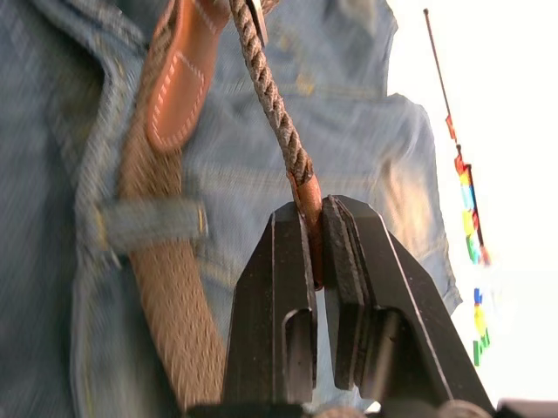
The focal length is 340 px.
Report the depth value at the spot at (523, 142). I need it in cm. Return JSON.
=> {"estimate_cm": 55.3}
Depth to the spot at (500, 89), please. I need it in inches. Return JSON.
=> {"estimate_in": 21.6}
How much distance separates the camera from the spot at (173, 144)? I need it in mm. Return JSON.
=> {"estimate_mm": 135}
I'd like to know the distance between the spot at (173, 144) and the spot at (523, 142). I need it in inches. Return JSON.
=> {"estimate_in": 24.2}
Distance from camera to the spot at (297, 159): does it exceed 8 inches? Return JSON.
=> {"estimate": false}
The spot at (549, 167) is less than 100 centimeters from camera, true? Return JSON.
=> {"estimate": true}
